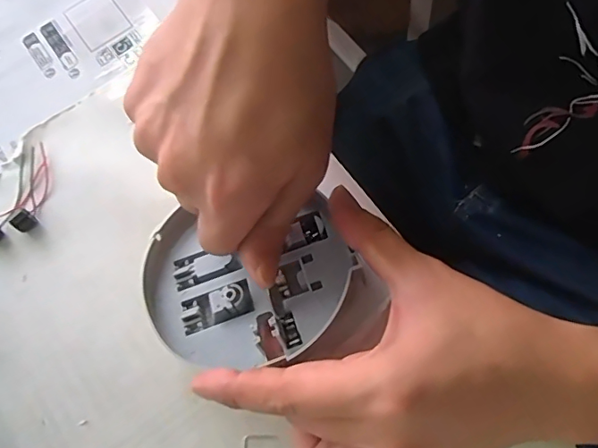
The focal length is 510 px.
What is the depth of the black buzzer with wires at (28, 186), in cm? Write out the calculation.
Edges: (42, 142), (23, 233)
True span ≈ 5.4 cm
Apparent span = √((42 − 23)² + (233 − 142)²) = 93 px
Depth = focal length × true span / apparent span = 510 × 5.4 / 93 = 29.6 cm
